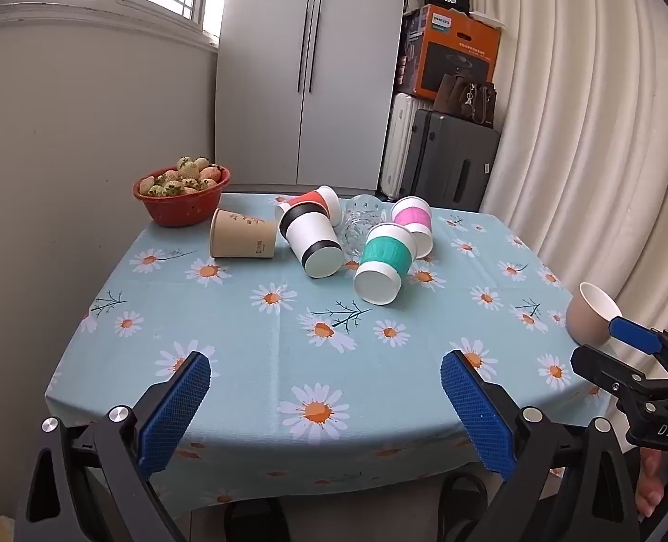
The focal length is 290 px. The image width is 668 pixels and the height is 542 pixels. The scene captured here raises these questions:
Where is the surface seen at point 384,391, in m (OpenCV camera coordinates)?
(0.048, 0.113, 0.253)

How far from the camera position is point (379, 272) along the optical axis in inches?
12.55

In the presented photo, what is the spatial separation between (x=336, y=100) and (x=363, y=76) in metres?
0.209

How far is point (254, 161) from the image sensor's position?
1.583 meters

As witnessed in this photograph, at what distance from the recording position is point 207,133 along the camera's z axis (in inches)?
54.92

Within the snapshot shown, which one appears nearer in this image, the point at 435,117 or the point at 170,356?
the point at 170,356

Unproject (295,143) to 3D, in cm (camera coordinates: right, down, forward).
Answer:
(-21.7, -73.9, 154.8)

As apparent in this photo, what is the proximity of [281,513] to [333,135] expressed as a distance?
66.91 inches

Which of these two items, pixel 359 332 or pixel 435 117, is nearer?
pixel 359 332

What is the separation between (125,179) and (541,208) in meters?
1.539

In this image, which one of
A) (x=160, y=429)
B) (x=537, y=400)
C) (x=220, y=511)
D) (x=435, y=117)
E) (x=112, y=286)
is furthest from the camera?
(x=435, y=117)

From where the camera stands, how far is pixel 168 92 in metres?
0.834

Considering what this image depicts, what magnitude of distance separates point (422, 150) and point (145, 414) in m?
1.432

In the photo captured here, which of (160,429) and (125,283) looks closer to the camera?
(160,429)

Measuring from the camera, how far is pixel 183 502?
0.801 feet

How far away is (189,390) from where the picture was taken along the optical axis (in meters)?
0.087

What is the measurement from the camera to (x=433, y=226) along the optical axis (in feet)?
1.847

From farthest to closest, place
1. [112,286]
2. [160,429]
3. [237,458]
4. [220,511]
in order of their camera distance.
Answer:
1. [220,511]
2. [112,286]
3. [237,458]
4. [160,429]

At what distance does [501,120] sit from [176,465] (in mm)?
1638

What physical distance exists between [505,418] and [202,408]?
0.232 meters

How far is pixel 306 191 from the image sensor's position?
5.703 feet

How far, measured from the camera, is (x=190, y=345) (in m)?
0.265

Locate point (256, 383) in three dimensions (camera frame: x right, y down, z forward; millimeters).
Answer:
(-70, 103, 244)
